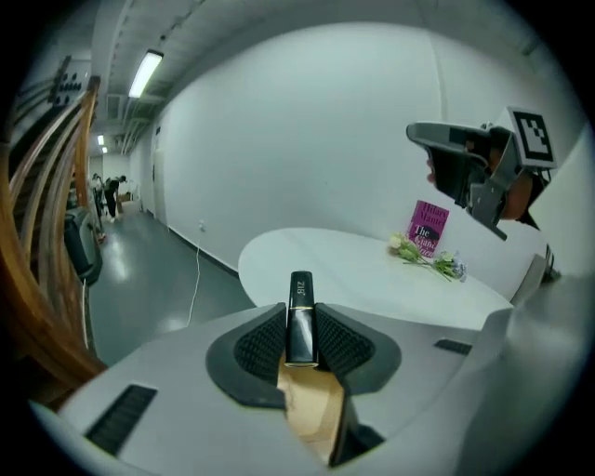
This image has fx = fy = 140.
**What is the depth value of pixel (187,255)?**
141.8cm

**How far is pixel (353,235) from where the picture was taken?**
65.8cm

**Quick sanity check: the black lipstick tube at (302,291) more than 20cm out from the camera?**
Nope

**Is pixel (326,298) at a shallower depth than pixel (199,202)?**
Yep

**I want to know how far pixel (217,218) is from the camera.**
115.1cm

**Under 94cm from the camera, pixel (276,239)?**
Yep

